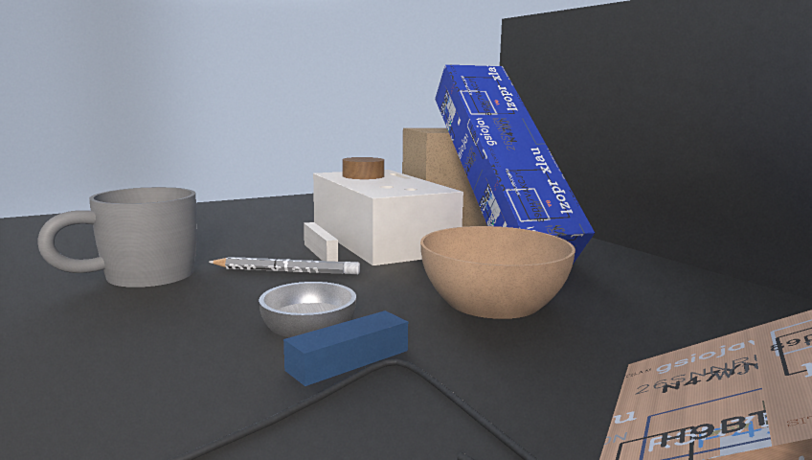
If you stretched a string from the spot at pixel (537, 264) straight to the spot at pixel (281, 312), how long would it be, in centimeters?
15.5 centimeters
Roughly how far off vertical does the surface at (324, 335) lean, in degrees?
90 degrees
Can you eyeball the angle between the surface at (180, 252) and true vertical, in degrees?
6 degrees
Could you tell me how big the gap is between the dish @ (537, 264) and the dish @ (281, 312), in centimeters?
5.1 centimeters
